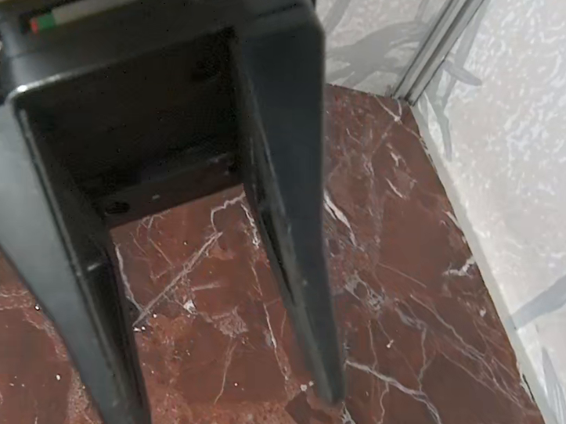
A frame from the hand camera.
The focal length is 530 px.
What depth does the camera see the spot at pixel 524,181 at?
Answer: About 0.658 m from the camera.
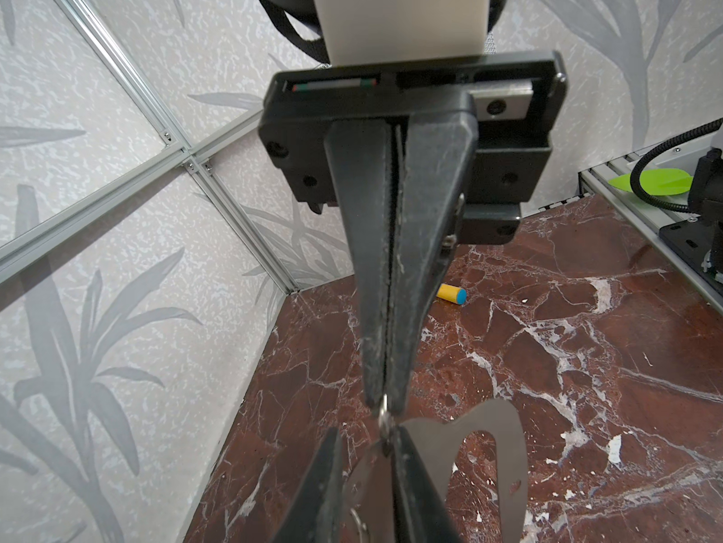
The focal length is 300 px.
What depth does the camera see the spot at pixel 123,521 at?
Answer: About 0.421 m from the camera.
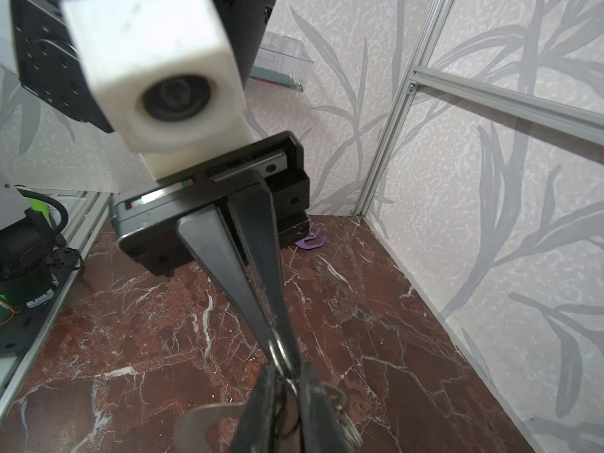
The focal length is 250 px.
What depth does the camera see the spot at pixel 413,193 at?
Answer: About 0.691 m from the camera.
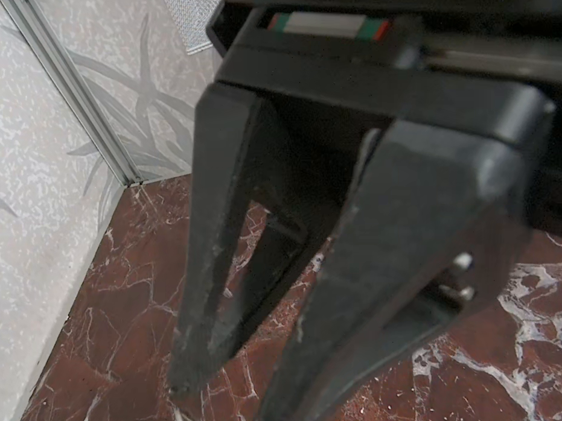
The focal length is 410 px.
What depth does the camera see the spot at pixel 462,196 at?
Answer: About 0.079 m from the camera.
